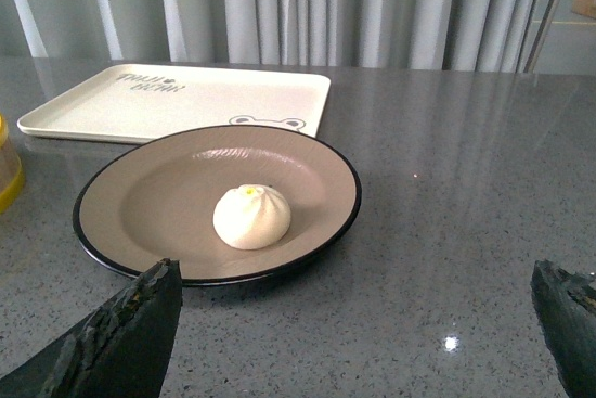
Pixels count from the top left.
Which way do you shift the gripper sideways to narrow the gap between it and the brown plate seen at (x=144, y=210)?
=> left
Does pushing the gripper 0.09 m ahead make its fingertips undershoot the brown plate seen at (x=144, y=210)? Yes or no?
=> Yes.
